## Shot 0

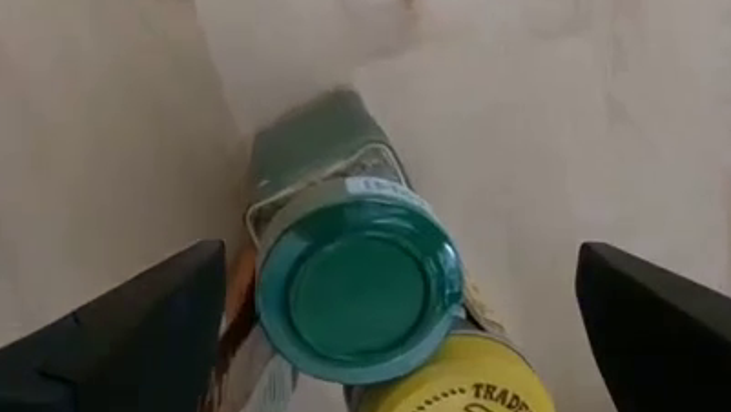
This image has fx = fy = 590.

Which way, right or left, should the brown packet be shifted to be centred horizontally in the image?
Right
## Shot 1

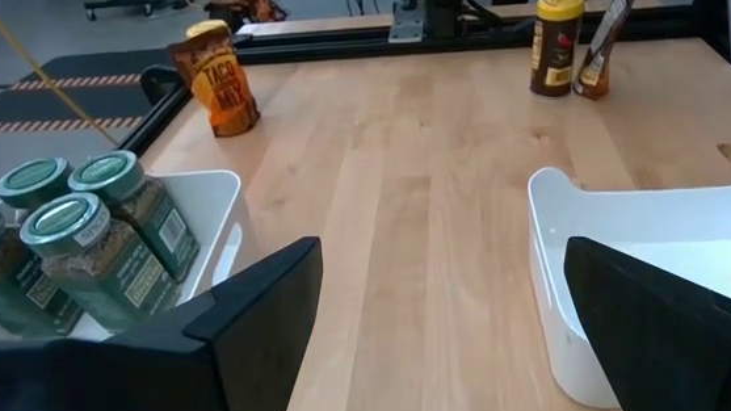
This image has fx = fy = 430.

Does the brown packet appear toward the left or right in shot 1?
Right
